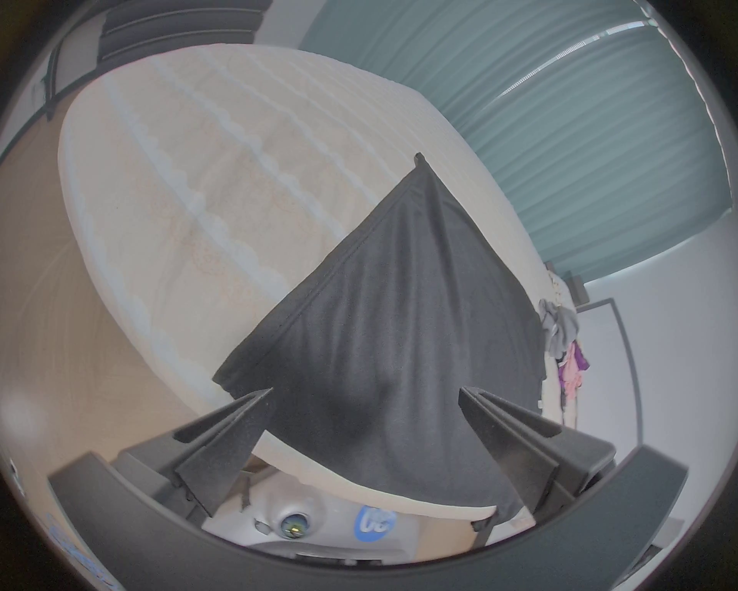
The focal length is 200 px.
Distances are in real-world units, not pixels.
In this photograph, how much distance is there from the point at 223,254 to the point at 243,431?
10.6 cm

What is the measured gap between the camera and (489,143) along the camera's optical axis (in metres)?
1.06

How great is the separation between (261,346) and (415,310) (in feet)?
0.43

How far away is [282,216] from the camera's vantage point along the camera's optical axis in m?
0.14

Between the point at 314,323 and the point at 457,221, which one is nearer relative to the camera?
the point at 314,323

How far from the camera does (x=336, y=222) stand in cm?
17.4

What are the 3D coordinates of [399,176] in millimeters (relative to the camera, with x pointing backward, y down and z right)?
(-267, -175, 47)

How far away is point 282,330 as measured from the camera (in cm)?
11.8

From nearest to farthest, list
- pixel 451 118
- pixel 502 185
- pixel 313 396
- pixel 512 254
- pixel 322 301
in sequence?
pixel 313 396 → pixel 322 301 → pixel 512 254 → pixel 451 118 → pixel 502 185

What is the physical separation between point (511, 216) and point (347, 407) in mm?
1124

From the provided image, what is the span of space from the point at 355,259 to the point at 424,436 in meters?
0.16

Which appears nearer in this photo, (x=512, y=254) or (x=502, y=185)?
(x=512, y=254)

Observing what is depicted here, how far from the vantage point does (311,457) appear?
0.11 m

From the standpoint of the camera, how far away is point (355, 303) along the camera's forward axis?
15.1cm

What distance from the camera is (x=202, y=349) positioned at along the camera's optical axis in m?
0.09

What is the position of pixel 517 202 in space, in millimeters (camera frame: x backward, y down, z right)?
(-1226, -714, 1141)

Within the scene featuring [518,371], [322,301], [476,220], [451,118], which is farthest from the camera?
[451,118]

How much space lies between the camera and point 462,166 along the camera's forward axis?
54.9 centimetres

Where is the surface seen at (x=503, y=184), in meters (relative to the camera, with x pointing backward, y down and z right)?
(-1.196, -0.824, 1.010)

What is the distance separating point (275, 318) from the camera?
4.68 inches

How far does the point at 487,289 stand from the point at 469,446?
235mm

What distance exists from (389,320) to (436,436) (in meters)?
0.12

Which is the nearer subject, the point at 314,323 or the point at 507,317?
the point at 314,323
